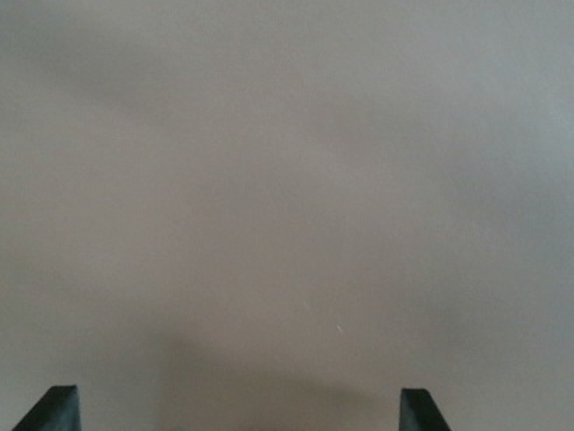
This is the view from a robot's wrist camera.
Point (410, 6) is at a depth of 35 centimetres.
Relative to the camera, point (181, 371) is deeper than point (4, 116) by 9 centimetres.
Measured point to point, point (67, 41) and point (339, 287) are 26 centimetres apart.
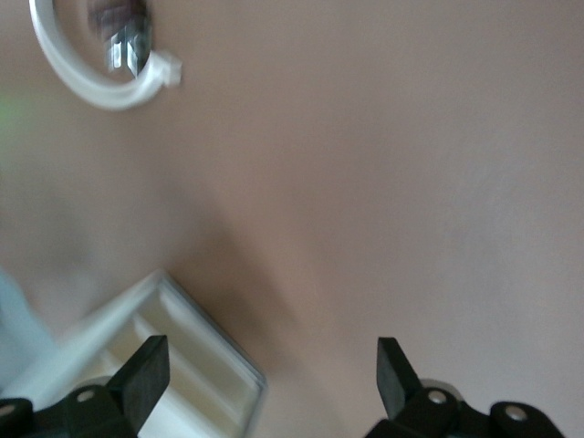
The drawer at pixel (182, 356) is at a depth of 55 centimetres.
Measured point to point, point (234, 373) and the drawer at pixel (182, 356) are 11 centimetres apart.
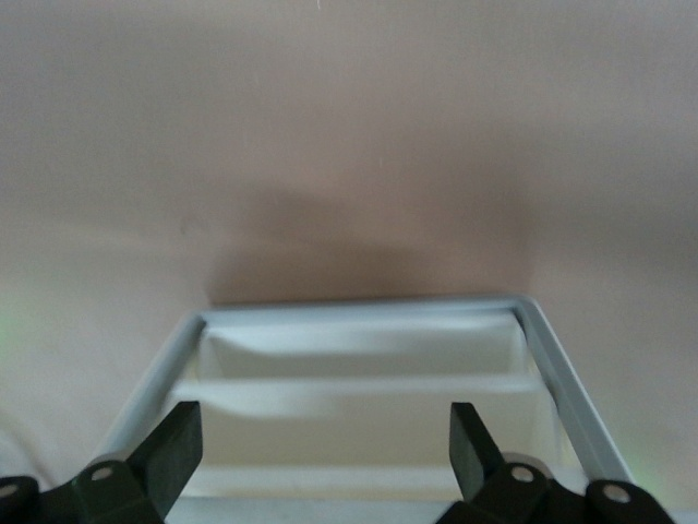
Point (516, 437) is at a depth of 28 centimetres.
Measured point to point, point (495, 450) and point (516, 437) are 19 centimetres apart.
